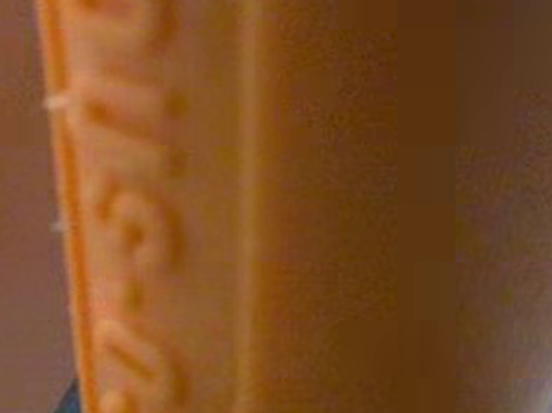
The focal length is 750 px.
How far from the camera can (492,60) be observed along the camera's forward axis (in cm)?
4.6

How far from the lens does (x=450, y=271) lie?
0.051 metres

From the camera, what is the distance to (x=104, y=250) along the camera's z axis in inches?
2.31

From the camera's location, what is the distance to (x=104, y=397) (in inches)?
2.53

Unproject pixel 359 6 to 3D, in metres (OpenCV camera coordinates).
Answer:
(0.005, -0.012, 0.045)

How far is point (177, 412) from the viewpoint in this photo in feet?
0.196

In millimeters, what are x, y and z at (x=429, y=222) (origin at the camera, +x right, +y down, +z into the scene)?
(10, 1, 50)

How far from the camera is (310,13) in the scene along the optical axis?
0.149 feet

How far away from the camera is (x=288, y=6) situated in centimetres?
4.5

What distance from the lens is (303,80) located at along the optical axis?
0.047m

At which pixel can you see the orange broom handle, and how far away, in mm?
(347,197), 49 mm

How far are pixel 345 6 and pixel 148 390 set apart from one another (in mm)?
35
